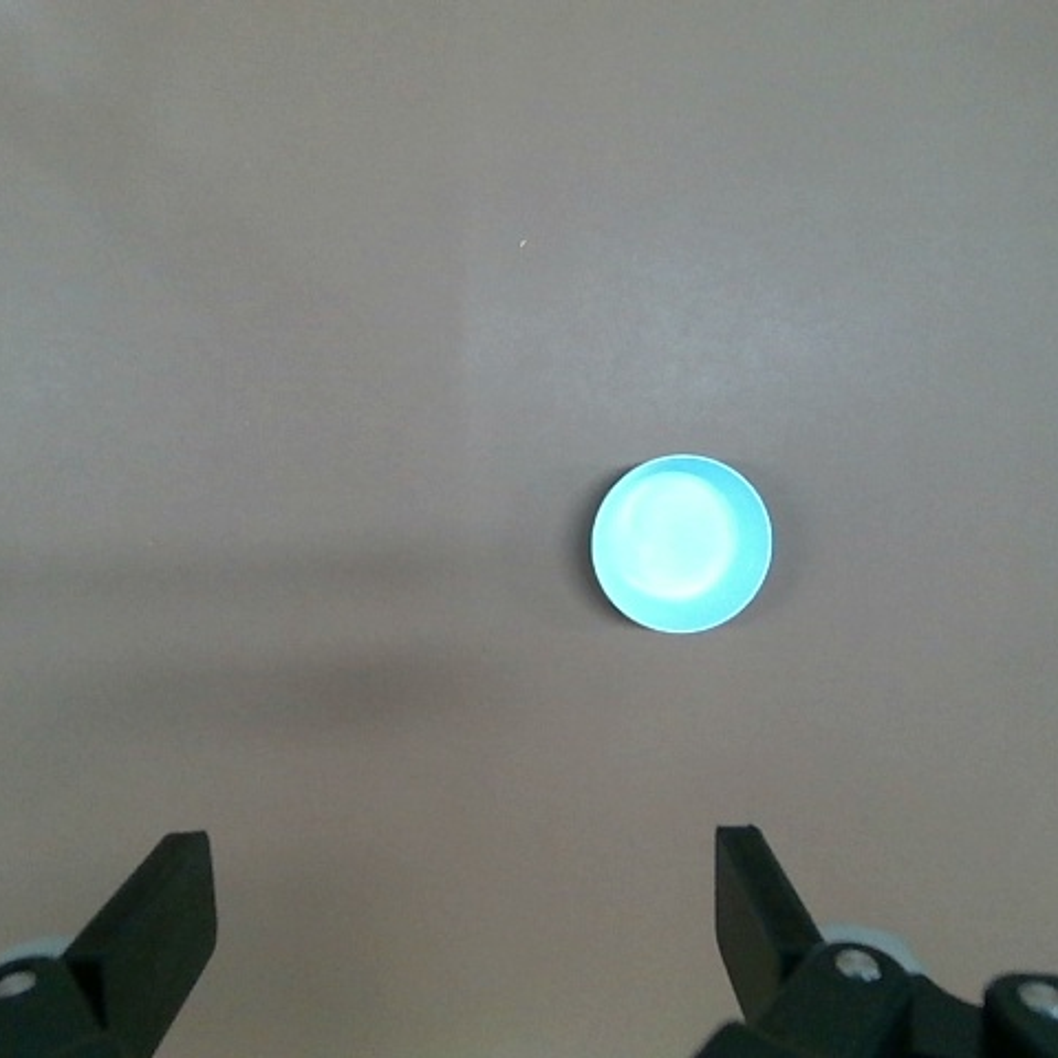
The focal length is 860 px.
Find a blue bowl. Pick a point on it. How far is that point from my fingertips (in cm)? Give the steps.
Where the fingertips would meet: at (465, 843), depth ≈ 16.4 cm
Blue bowl: at (679, 541), depth ≈ 60.3 cm
Forward = object depth - fingertip depth = 60.3 - 16.4 = 43.9 cm
Right of the fingertips ≈ 12.3 cm
Down from the fingertips ≈ -5.4 cm
Distance = √(forward² + right² + down²) = √(43.9² + 12.3² + (-5.4)²) = 45.9 cm
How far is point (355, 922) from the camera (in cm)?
64.6
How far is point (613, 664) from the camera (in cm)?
62.3
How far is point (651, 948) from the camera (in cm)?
64.3
